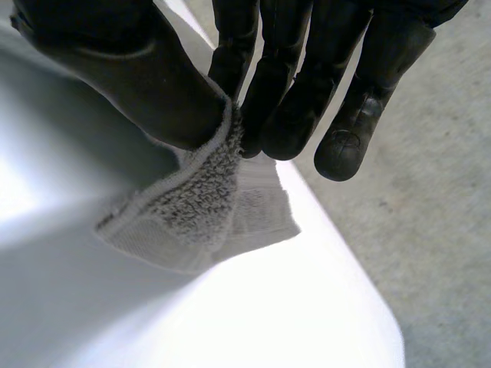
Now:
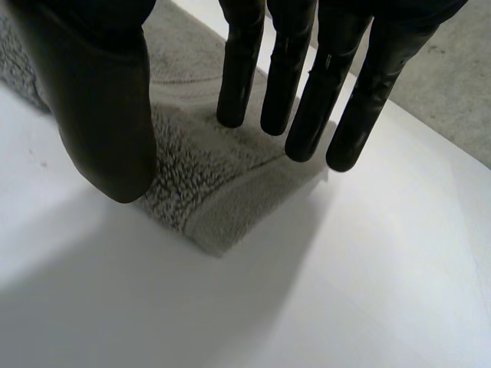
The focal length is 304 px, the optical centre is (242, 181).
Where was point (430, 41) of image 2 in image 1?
[383, 197]
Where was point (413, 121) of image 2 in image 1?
[348, 261]
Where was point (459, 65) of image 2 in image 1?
[399, 227]
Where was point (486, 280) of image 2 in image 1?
out of view
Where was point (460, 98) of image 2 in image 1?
[392, 253]
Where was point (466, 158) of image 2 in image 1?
[380, 309]
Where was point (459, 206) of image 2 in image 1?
out of view
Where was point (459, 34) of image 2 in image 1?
[406, 203]
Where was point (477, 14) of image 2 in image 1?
[423, 195]
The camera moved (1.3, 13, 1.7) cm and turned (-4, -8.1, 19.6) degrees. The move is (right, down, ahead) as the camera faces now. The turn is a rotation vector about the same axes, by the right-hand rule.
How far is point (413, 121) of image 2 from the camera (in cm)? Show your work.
Same point in image 1: (348, 261)
Lens distortion: small
Without the rotation = (348, 261) rotated by (4, 8.1, -19.6) degrees = (415, 194)
Disparity in y = 194 − 121 = 73 px
Pixels from centre = 194 − 181 = 13 px
Depth = (focal length × move down − pixels from centre × move ahead) / disparity = (304 × 13 − 13 × 1.7) / 73 = (3952 − 22.1) / 73 = 3929.9 / 73 = 53.8 cm
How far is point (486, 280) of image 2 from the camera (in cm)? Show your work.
Same point in image 1: out of view, so can't triangulate
Depth by eye ≈ 22.4 cm
